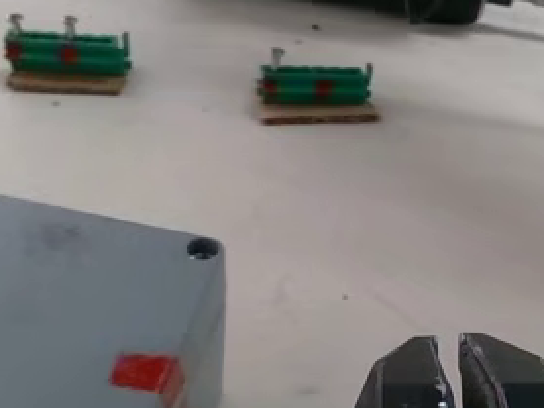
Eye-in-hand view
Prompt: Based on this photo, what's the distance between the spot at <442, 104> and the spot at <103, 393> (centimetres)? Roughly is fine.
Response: 24 centimetres

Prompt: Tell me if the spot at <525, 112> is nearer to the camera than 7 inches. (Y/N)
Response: N

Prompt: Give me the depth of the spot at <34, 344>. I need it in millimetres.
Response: 159 millimetres

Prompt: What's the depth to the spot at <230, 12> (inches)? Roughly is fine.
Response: 16 inches

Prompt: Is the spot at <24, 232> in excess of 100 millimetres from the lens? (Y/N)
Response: Y

